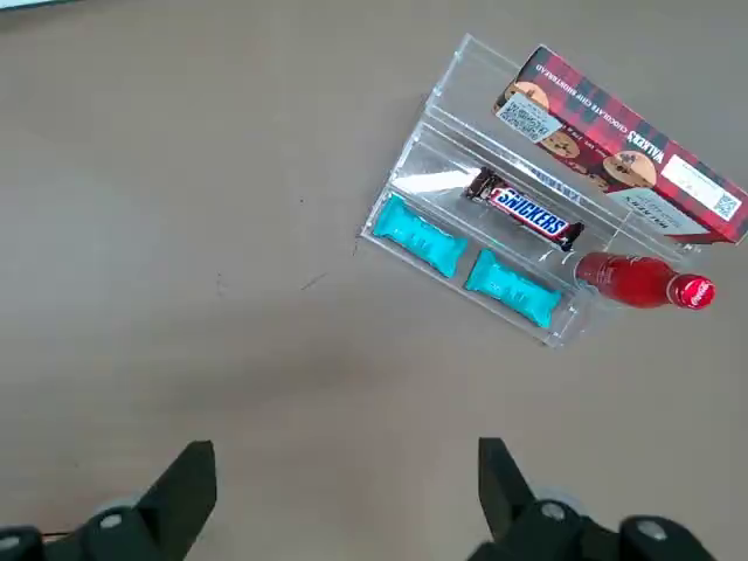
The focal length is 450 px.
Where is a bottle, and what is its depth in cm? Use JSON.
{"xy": [637, 281], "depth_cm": 42.9}
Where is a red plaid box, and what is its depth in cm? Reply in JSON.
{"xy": [552, 104], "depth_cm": 37.9}
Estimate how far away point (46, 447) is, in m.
0.662
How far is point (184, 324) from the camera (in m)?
0.641
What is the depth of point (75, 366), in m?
0.649
